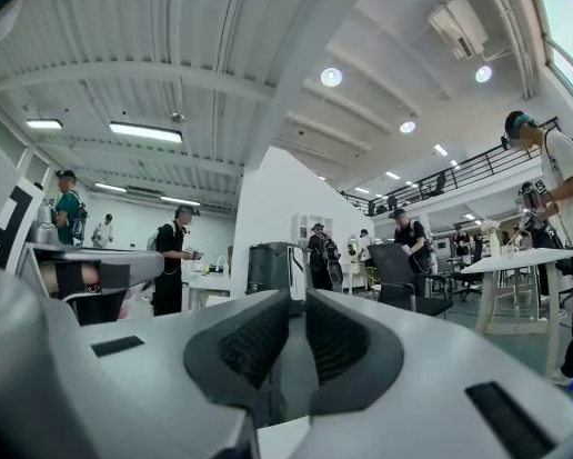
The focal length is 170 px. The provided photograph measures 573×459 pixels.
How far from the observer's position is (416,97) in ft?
9.14

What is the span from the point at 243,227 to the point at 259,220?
1.093ft

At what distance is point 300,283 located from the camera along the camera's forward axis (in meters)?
2.37

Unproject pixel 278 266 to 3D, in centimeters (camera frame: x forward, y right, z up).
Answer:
(220.2, -11.1, -48.3)

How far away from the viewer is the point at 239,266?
2556mm

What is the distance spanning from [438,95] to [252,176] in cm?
514.5

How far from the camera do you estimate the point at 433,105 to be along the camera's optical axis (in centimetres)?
282.2

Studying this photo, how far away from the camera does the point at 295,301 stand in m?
2.25

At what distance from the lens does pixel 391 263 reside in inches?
55.81

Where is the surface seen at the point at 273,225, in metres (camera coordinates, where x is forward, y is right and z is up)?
(3.136, -0.240, 0.081)

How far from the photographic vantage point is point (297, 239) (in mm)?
3391

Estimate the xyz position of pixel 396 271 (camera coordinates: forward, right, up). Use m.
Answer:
(1.386, 1.027, -0.422)

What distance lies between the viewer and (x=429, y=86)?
2.35 metres

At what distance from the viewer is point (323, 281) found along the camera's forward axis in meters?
2.87
